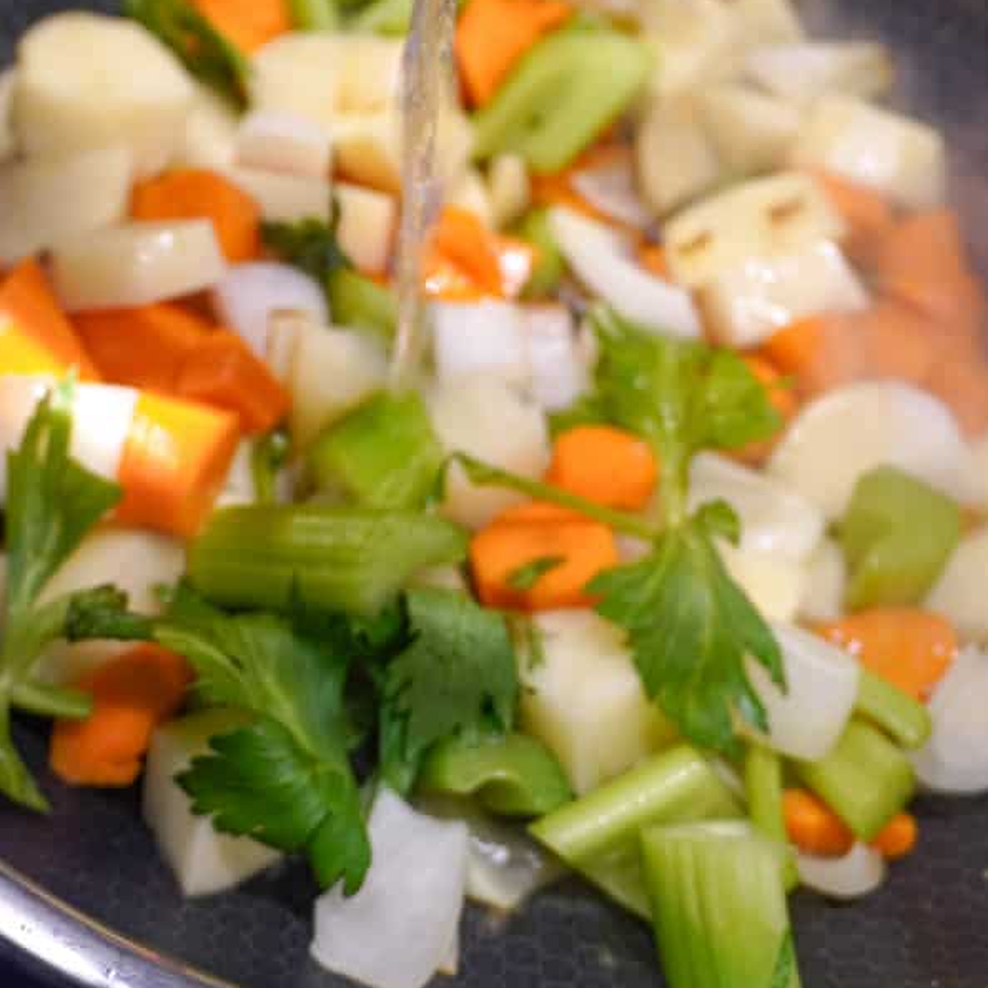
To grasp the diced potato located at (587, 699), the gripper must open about 2.4 cm.
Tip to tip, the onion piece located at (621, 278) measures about 3.1 cm.
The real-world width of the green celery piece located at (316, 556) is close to 1.4 cm.
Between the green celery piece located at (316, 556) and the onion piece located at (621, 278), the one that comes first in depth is the green celery piece.
